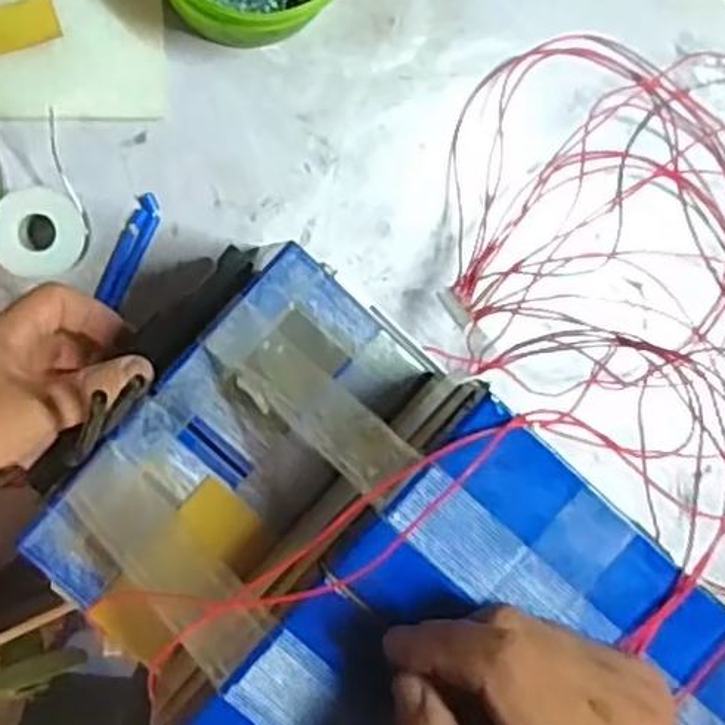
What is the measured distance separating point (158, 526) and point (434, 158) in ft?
1.001

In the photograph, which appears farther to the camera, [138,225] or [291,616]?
[138,225]

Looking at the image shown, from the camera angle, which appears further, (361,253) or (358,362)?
(361,253)

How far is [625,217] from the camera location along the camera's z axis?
606mm

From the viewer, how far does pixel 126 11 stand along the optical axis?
520 millimetres

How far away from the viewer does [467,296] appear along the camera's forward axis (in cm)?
55.3

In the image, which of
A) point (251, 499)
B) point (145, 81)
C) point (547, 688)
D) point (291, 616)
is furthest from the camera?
point (145, 81)

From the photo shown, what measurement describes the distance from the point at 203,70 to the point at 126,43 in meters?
0.049

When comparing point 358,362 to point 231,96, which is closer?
point 358,362

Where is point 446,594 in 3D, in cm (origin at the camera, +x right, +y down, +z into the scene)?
(3.2, 9.3, 37.1)

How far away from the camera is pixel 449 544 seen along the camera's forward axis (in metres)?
0.369

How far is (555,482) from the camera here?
37.8 centimetres

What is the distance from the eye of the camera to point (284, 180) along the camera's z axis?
562 millimetres

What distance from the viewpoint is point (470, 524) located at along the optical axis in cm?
36.9

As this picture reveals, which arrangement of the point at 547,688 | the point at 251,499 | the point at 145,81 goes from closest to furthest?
the point at 547,688 → the point at 251,499 → the point at 145,81

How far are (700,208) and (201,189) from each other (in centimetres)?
32.7

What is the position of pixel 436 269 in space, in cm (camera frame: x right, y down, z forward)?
(4.5, -6.1, 58.5)

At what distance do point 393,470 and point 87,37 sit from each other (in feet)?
1.094

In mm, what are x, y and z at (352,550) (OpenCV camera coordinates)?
(-6, 75, 364)

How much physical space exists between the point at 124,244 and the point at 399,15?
225 millimetres

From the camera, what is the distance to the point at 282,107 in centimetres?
55.6

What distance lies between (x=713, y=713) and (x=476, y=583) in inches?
4.59

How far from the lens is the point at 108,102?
528 millimetres
